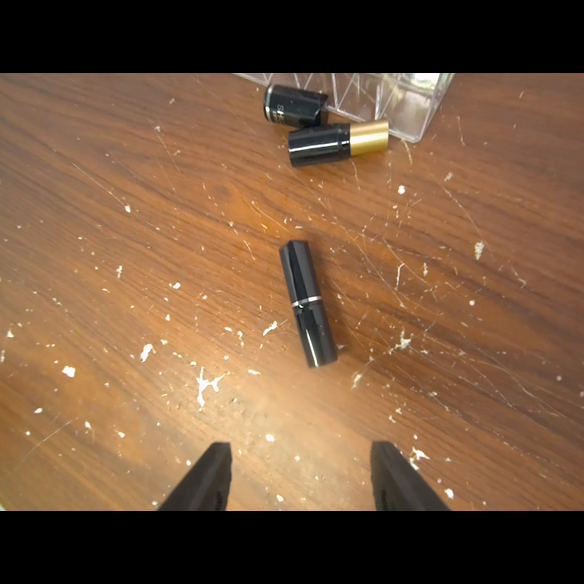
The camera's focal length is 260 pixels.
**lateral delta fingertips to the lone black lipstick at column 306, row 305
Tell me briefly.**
11 mm right, more or less.

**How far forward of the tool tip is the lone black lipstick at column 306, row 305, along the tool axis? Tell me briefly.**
Roughly 89 mm.

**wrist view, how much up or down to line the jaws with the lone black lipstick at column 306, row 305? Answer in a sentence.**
Jog 14 mm up.

